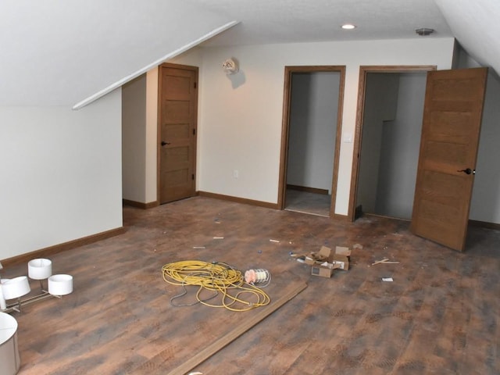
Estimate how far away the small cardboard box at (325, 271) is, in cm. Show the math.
Opposite edges: (311, 267), (333, 271)
Real span ≈ 20.5 cm
Span in the image = √((333 − 311)² + (271 − 267)²) = 22 px
Focal length ≈ 470 px
Depth = focal length × real span / span in the image = 470 × 20.5 / 22 = 438.0 cm
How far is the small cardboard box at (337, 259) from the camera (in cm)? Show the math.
Opposite edges: (320, 251), (351, 251)
Real span ≈ 30.9 cm
Span in the image = 351 − 320 = 31 px
Depth = focal length × real span / span in the image = 470 × 30.9 / 31 = 468.5 cm
